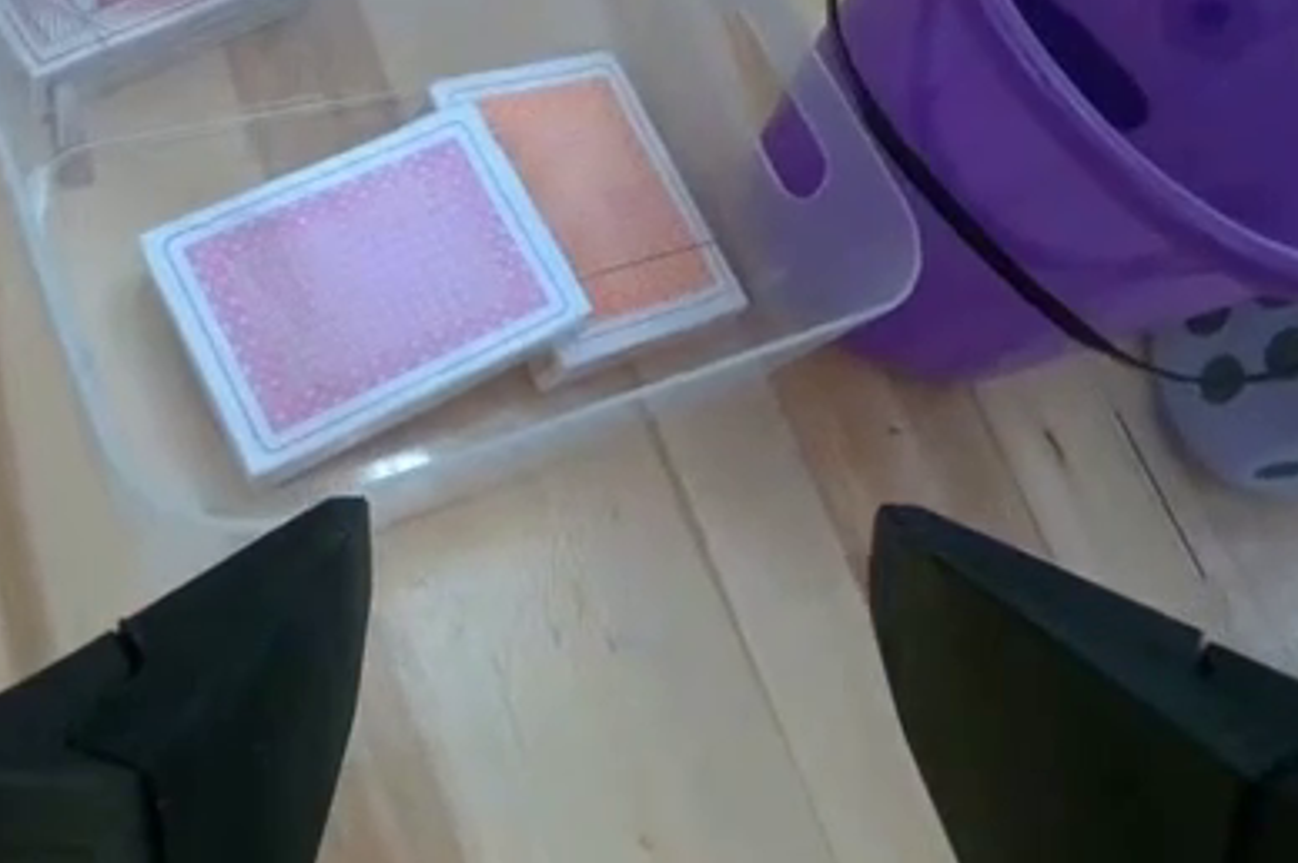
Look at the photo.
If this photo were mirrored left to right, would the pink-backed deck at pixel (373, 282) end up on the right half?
yes
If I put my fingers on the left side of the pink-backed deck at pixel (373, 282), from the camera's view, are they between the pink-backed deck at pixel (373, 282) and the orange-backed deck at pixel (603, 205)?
no
